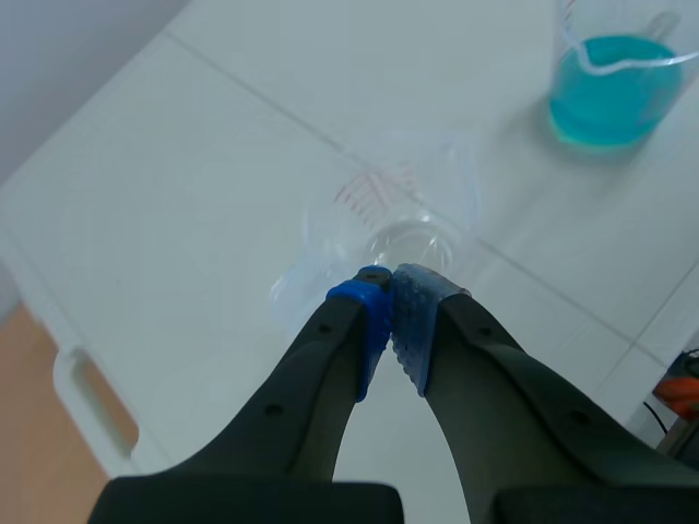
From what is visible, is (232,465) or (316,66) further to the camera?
(316,66)

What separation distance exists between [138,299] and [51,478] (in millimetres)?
390

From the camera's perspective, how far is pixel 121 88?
0.44 meters

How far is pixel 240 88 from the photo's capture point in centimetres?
39.8

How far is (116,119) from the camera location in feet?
1.40

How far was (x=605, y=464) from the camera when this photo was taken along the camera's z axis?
0.05 metres

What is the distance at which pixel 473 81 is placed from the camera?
0.34m

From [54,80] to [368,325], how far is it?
0.63m

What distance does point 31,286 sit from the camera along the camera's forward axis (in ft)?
1.23

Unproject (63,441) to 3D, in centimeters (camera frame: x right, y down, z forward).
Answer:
(-38.4, 22.8, 56.3)

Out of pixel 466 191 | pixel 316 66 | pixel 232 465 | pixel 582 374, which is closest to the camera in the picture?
pixel 232 465

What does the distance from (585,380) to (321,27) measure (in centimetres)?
36.8

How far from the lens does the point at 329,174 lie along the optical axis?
0.34 metres

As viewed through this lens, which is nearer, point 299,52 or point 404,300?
point 404,300

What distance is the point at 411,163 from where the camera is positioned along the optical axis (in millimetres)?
327

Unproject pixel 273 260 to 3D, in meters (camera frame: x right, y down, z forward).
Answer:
(-0.061, -0.007, 0.327)

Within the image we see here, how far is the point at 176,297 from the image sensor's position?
336mm

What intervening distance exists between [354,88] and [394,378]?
243 mm

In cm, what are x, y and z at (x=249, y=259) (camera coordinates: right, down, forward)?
(-8.0, -0.8, 33.3)

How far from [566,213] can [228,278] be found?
246mm

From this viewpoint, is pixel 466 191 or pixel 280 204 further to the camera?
pixel 280 204

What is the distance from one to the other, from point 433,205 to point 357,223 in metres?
0.06

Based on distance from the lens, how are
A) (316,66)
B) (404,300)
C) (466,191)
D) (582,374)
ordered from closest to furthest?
(404,300) → (582,374) → (466,191) → (316,66)
